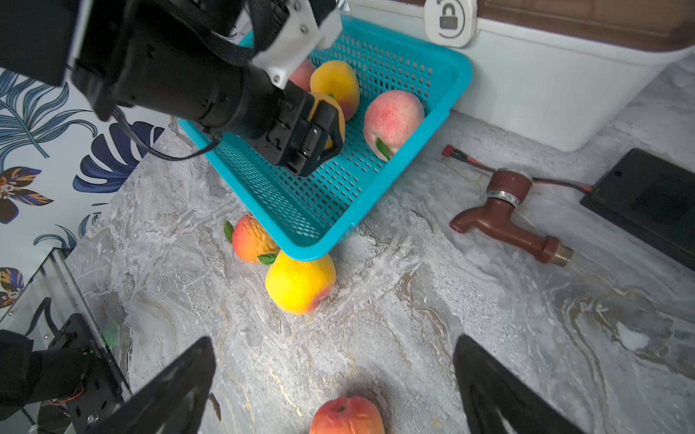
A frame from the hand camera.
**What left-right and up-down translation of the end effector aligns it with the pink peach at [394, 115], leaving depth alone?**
Move the gripper 6.4 centimeters to the right and 5.7 centimeters up.

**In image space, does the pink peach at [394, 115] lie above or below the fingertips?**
The pink peach at [394, 115] appears above the fingertips in the image.

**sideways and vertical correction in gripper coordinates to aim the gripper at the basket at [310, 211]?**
To line the gripper up with the basket at [310, 211] in its own frame, it should move 4.3 centimeters to the left and 7.5 centimeters down.

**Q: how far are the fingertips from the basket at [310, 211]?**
The basket is 27.9 centimeters away.

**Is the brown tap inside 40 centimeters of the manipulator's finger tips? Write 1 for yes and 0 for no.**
1

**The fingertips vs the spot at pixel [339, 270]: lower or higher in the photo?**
In the photo, the fingertips appear lower than the spot at pixel [339, 270].

